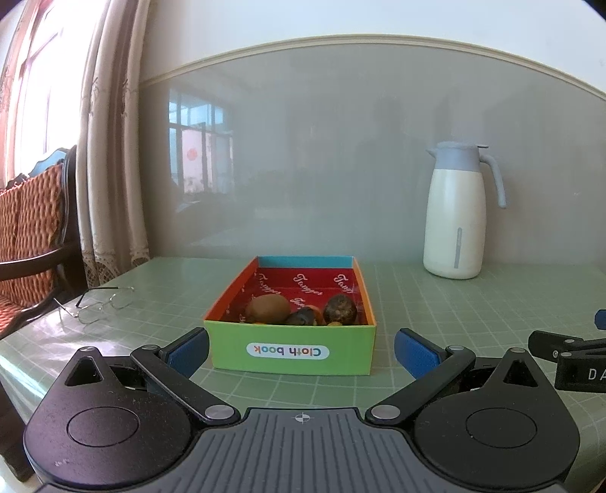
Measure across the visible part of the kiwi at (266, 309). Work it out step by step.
True span ≈ 5.5 cm
Edge pixels: (245, 309), (290, 309)
Span in the image = 290 - 245 = 45 px
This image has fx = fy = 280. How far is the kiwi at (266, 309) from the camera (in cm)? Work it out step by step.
Distance from the camera = focal length × true span / span in the image = 280 × 5.5 / 45 = 34.2 cm
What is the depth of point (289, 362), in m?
0.26
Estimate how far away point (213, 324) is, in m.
0.26
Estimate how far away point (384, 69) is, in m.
0.52
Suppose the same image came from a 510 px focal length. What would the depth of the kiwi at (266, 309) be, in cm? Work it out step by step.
Distance from the camera = focal length × true span / span in the image = 510 × 5.5 / 45 = 62.3 cm
